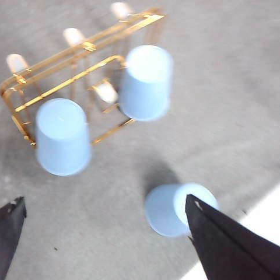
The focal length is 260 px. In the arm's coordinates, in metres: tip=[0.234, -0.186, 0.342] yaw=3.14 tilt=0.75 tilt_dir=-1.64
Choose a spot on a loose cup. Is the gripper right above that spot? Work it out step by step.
Loose cup: at (174, 208)
Going straight down, the gripper lands at: (95, 236)
Offset right in the picture: about 0.091 m
Offset up in the picture: about 0.024 m
Picture right, in the arm's axes = (cos(yaw), sin(yaw)) = (cos(3.14), sin(3.14)) = (-1.000, 0.002)
Picture up, in the arm's axes = (-sin(yaw), cos(yaw)) = (-0.002, -1.000)
Move = offset right * picture right + offset up * picture up = 0.091 * (-1.000, 0.002) + 0.024 * (-0.002, -1.000) = (-0.091, -0.024) m
Target = tip + move = (0.234, -0.186) + (-0.091, -0.024) = (0.143, -0.210) m
Length of the move = sqrt((-0.091)^2 + (-0.024)^2) = 0.094 m
Lined up (within 0.02 m)? 0.094 >= 0.02, so no
